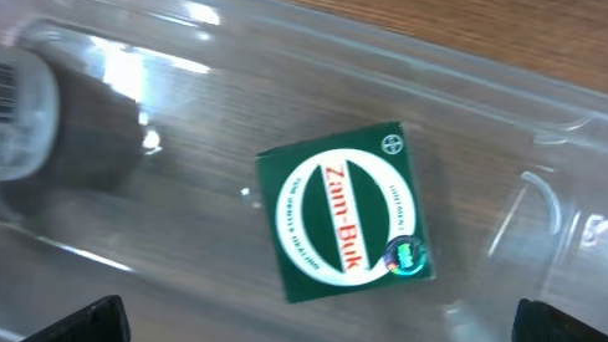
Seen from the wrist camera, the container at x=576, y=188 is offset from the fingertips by 4.4 inches to the right.
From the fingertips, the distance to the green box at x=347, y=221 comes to 2.7 inches.
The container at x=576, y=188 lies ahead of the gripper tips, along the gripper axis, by 3.7 inches.
